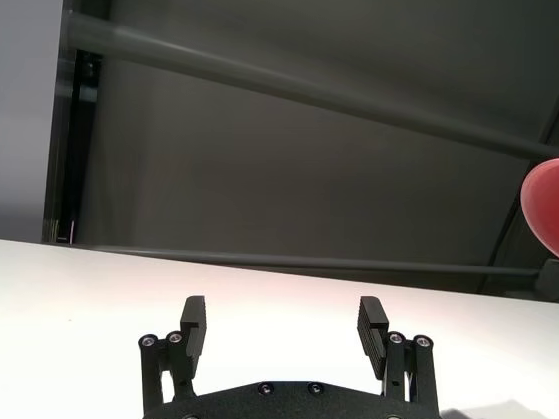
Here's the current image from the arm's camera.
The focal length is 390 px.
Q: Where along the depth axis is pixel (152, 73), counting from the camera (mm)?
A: Around 757 millimeters.
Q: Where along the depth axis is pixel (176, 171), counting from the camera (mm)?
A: Estimated at 844 millimeters.
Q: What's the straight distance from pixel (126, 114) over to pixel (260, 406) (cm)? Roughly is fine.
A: Looks like 77 centimeters.
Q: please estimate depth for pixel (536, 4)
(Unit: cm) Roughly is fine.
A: Maybe 104 centimeters.
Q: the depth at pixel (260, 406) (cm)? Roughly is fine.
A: It's 11 centimeters away.
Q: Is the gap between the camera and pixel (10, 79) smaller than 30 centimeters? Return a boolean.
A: False
